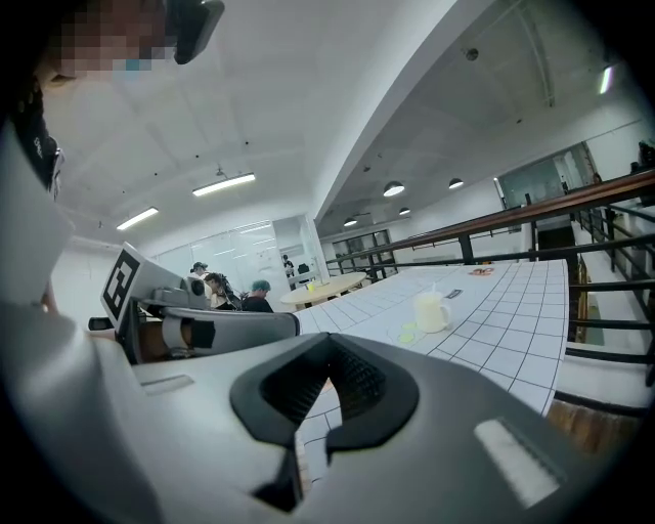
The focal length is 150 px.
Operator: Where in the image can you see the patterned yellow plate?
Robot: no patterned yellow plate in view
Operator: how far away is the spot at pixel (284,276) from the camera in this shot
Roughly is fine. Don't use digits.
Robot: three hundred fifty-nine centimetres
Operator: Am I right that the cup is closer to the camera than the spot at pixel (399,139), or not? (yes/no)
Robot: yes
